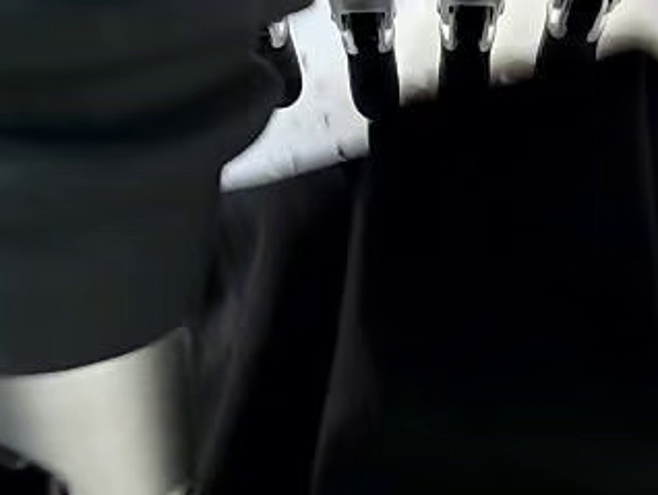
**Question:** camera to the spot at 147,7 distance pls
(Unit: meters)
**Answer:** 0.050

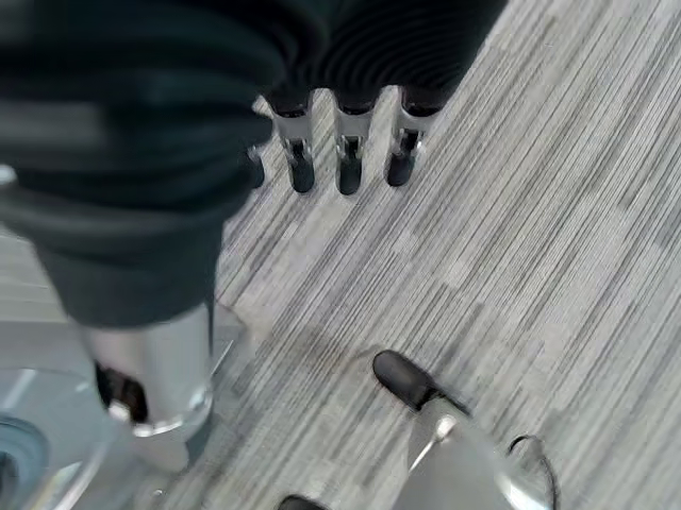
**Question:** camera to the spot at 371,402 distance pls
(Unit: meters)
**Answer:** 0.585

